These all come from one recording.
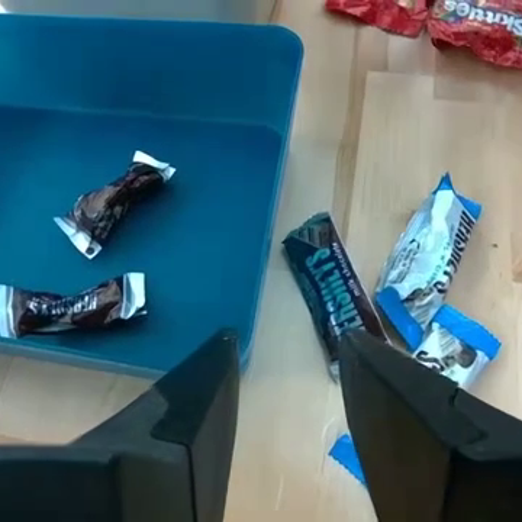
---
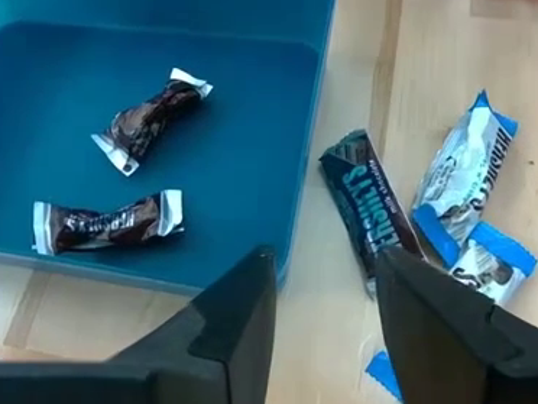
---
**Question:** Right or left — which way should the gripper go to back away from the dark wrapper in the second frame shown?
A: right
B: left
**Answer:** A

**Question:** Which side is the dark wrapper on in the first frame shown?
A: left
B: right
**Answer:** A

